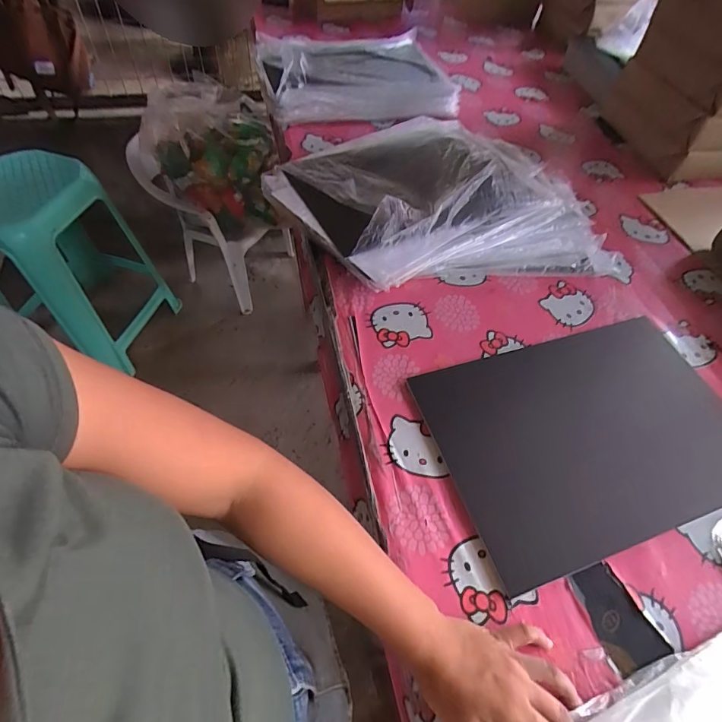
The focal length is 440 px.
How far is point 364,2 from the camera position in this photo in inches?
42.03

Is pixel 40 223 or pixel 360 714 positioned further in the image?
pixel 40 223

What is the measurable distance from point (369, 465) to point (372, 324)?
0.668ft

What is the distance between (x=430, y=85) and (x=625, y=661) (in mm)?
999

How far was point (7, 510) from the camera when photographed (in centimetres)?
13.7

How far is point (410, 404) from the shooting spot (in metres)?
0.53

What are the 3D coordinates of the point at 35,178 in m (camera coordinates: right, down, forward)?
(-0.928, -0.521, 1.240)

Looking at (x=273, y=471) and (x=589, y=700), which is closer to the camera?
(x=273, y=471)

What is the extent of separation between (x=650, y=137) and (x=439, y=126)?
47.5cm

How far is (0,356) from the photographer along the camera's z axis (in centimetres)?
16.9

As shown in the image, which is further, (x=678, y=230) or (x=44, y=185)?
(x=44, y=185)

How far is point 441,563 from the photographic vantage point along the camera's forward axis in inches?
16.60

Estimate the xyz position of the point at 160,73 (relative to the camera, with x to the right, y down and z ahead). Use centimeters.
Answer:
(-83.9, -120.5, 182.2)

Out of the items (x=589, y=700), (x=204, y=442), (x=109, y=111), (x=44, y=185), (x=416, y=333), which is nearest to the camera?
(x=204, y=442)

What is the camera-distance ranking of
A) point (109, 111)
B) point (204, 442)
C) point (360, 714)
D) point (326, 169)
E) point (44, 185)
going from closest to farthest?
point (204, 442)
point (326, 169)
point (360, 714)
point (44, 185)
point (109, 111)

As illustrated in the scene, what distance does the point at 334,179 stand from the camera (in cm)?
73.6

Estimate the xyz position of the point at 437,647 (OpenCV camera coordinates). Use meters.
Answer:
(0.058, 0.217, 0.330)

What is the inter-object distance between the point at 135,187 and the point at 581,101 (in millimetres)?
1728

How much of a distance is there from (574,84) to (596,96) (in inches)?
2.39

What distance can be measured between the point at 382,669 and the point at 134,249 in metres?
1.56

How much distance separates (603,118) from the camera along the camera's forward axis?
988 mm

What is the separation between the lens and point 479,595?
1.338 feet

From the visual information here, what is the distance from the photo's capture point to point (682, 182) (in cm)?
85.1
